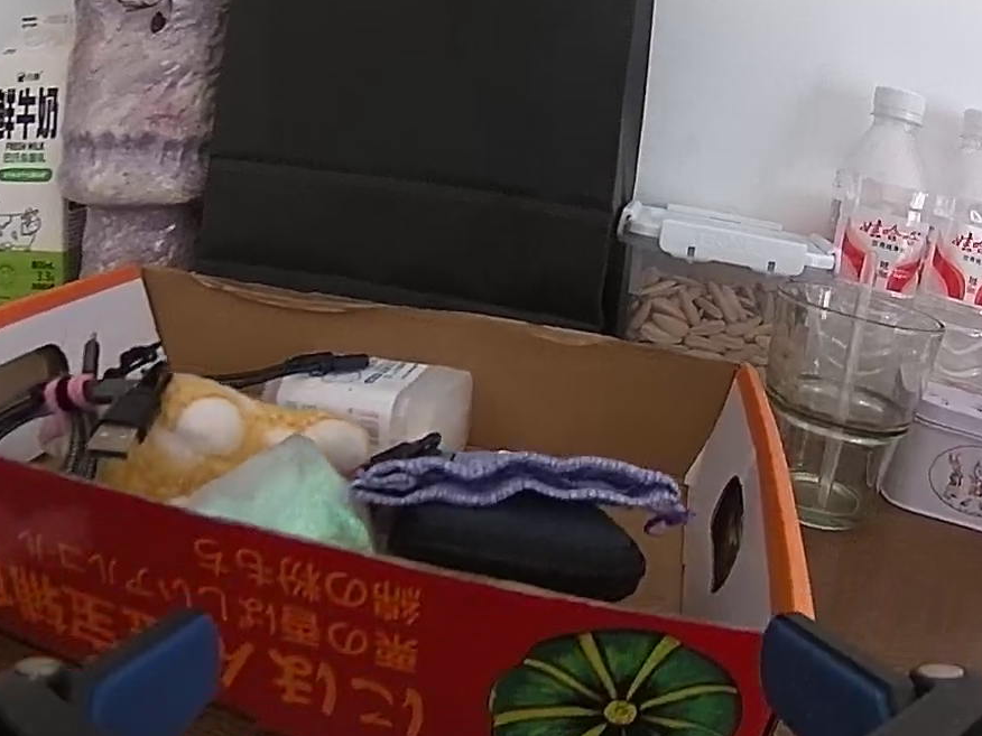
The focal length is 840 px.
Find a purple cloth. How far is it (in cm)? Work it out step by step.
Pixel: (513, 481)
Edges: (357, 472), (683, 494)
Apparent span = √((683 − 357)² + (494 − 472)²) = 327 px
Actual span ≈ 8.9 cm
Distance = focal length × actual span / apparent span = 840 × 8.9 / 327 = 22.9 cm
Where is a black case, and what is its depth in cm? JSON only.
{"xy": [525, 548], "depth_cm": 21.7}
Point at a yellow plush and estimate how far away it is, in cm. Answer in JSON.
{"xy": [222, 441], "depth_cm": 25.7}
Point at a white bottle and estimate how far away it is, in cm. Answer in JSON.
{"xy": [379, 397], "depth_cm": 35.5}
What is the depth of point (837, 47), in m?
0.463
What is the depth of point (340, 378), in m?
0.368
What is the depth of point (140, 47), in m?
0.454
